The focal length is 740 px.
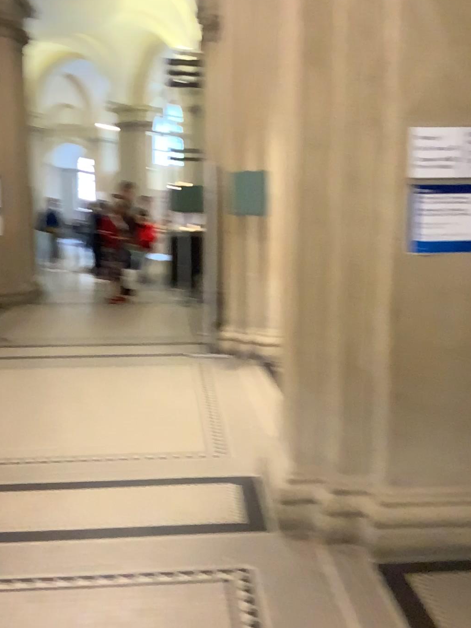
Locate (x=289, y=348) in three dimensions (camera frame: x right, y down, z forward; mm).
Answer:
(255, 165, 3489)

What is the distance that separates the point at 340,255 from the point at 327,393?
2.08 ft

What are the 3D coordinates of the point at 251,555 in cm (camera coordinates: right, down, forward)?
(7, 105, 319)

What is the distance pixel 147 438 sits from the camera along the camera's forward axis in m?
4.67

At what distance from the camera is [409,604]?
280 cm

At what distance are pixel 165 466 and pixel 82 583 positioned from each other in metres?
1.39

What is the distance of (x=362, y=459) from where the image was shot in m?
3.31

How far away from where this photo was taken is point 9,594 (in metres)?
2.88

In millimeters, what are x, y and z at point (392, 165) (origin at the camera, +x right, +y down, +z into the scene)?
(651, -613, 3036)

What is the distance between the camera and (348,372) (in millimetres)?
3299

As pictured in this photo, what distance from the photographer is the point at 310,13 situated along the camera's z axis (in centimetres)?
319

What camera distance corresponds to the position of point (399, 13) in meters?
2.95

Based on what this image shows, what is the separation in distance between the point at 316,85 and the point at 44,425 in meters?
2.87

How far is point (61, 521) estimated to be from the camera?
11.6 feet

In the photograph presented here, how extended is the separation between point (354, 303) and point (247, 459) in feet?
5.08

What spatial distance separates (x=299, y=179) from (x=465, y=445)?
139 cm

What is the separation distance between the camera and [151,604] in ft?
9.20
